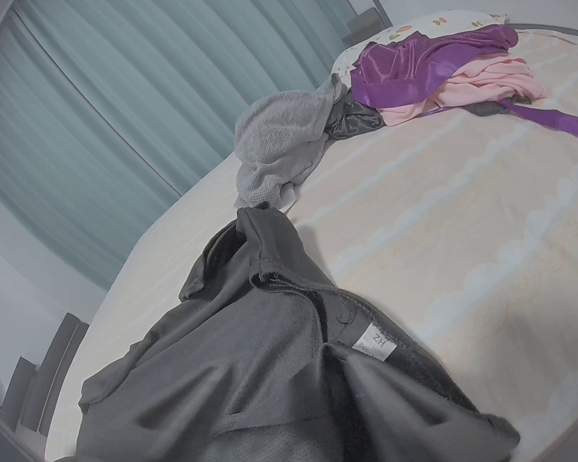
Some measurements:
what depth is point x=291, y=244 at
Approx. 0.159 meters.
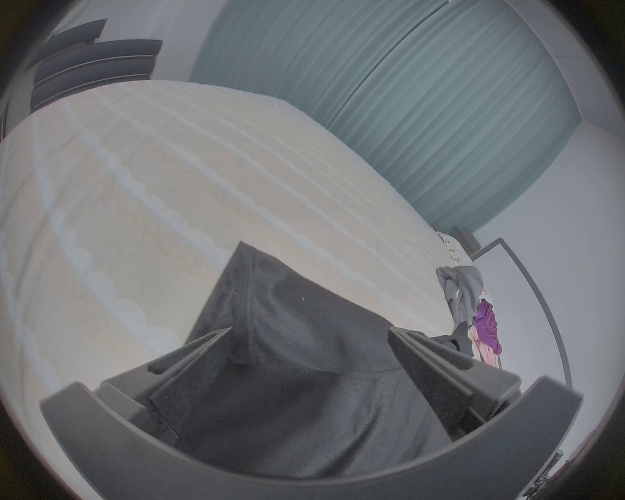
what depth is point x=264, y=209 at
Approx. 0.191 meters.
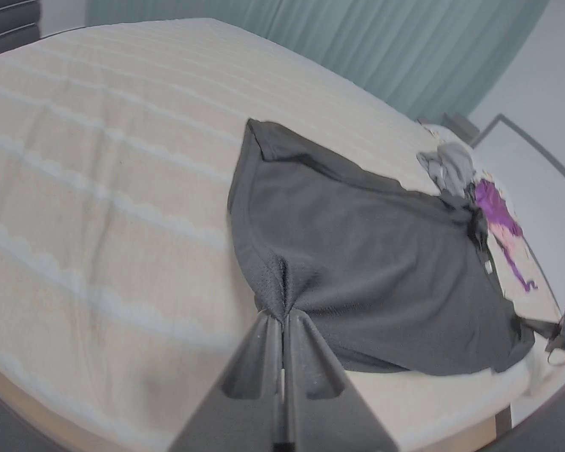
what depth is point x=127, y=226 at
Approx. 0.155 meters.
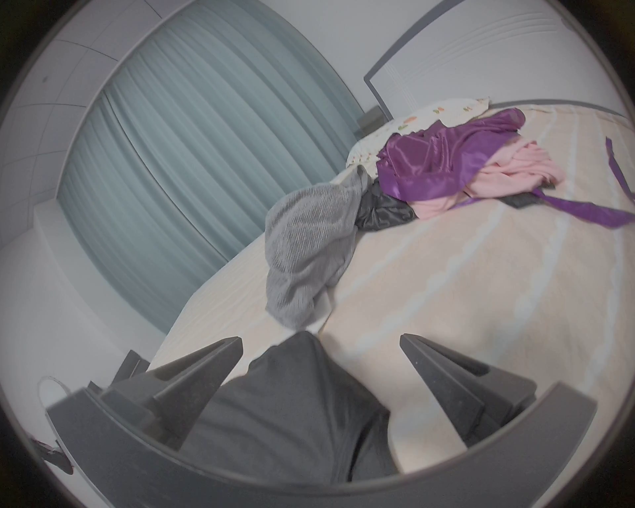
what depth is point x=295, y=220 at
Approx. 0.250 meters.
